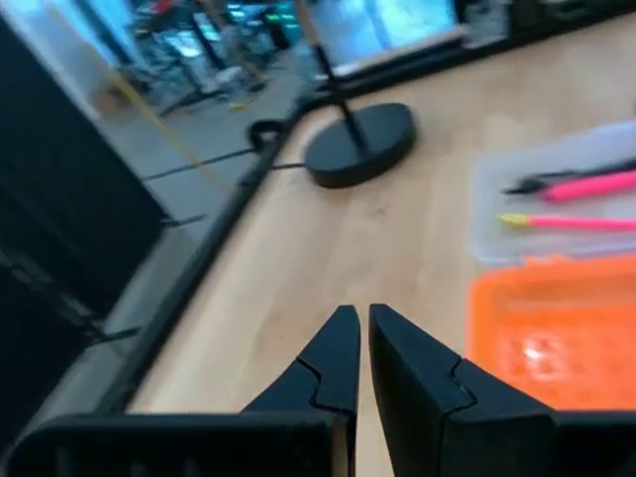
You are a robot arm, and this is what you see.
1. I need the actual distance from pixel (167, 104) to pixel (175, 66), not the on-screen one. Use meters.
0.45
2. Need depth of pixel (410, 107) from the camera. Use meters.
0.55
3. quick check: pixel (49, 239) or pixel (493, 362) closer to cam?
pixel (493, 362)
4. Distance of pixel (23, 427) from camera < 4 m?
yes
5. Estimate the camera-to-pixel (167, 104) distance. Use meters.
5.25
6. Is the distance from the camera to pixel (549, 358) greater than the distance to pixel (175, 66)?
no
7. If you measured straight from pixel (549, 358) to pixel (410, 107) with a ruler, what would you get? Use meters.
0.37
